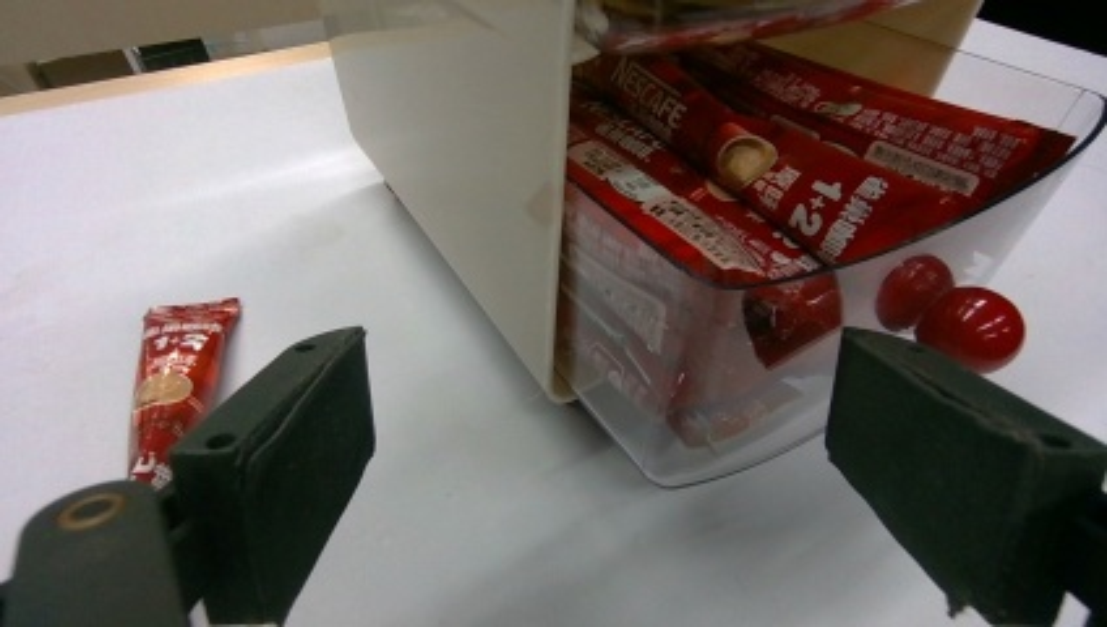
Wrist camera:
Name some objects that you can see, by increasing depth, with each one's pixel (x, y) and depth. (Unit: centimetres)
1. clear plastic dispenser box: [463, 108], 12.3 cm
2. red coffee sachet: [178, 372], 15.3 cm

